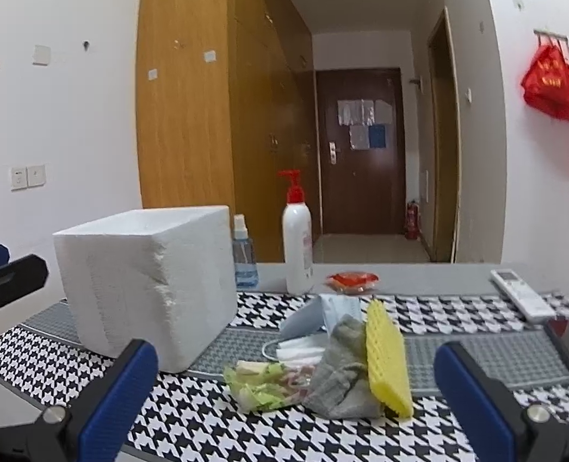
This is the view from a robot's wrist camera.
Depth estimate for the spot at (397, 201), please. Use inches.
151.8
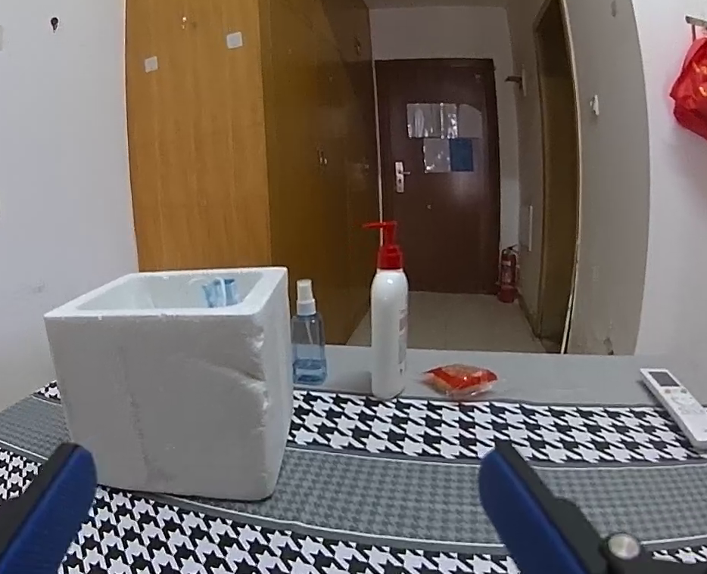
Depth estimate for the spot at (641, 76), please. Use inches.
45.0
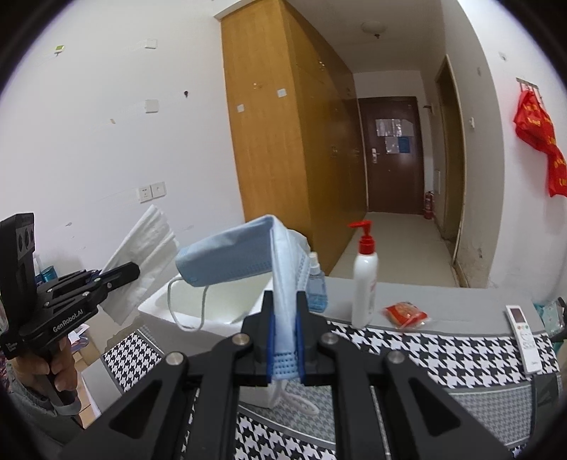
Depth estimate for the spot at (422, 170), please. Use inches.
115.3
